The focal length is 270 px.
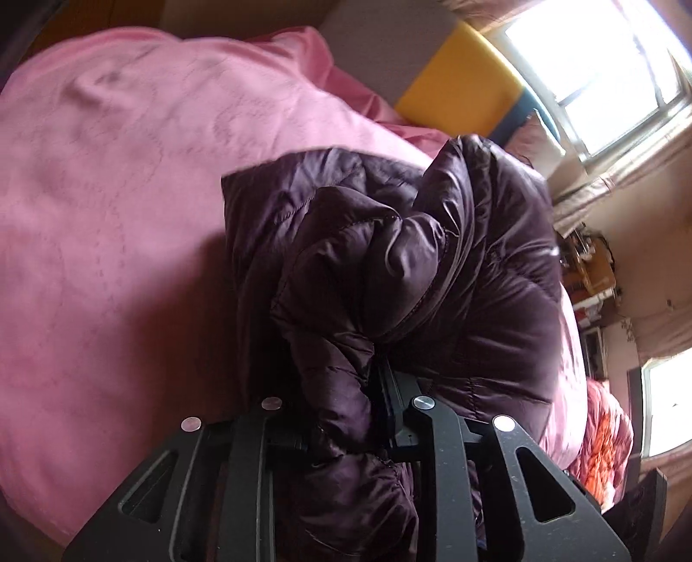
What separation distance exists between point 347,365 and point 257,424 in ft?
0.118

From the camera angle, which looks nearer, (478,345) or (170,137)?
(478,345)

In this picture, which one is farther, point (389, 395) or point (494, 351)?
point (494, 351)

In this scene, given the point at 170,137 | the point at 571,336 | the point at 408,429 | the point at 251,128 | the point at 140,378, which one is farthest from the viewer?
the point at 571,336

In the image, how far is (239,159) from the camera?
0.200 meters

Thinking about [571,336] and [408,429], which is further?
[571,336]

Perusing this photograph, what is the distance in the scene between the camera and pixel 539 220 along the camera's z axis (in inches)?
4.79

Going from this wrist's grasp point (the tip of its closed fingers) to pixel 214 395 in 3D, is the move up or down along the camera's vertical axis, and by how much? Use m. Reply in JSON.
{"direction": "down", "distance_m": 0.027}

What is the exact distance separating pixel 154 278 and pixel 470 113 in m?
1.114

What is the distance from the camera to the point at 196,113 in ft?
0.632

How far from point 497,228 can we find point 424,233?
0.180 ft

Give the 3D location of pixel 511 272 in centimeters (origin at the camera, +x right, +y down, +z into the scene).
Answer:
(8.7, -0.9, 12.0)

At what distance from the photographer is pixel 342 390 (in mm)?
82

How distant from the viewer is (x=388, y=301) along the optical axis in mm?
88

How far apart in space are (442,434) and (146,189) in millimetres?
229

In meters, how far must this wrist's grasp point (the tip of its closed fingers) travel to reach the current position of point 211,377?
0.081

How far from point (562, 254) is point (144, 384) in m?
2.343

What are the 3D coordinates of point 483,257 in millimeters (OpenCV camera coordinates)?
(68, -16, 119)

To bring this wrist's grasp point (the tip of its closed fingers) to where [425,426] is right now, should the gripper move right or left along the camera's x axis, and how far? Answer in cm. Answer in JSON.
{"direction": "right", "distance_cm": 2.4}

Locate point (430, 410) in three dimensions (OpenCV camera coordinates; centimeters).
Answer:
(2.5, 3.6, 7.1)

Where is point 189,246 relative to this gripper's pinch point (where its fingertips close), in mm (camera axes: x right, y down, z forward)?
(-106, -64, 25)

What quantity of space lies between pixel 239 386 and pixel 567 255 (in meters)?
2.274

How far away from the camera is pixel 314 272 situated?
0.086m

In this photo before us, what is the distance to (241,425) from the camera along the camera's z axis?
66 mm

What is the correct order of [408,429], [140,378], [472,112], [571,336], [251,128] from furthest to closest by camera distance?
[472,112] → [571,336] → [251,128] → [140,378] → [408,429]

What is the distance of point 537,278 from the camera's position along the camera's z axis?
12.0 cm

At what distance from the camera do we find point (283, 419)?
0.077m
